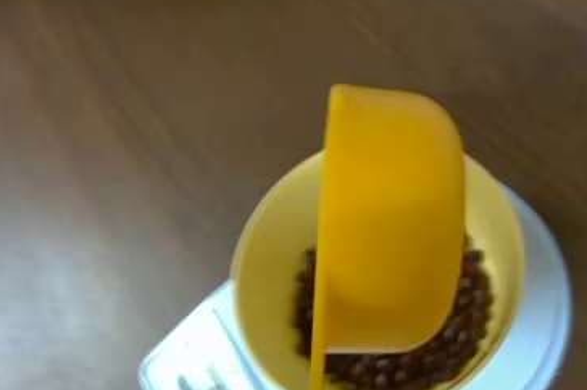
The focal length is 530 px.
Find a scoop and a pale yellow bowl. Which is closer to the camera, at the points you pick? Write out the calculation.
Scoop: at (389, 242), depth ≈ 10.0 cm
Pale yellow bowl: at (278, 236), depth ≈ 24.5 cm
Compare the depths: 10.0 < 24.5
Closer: scoop
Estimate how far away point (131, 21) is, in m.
0.482
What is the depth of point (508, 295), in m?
0.204
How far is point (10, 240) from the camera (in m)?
0.419
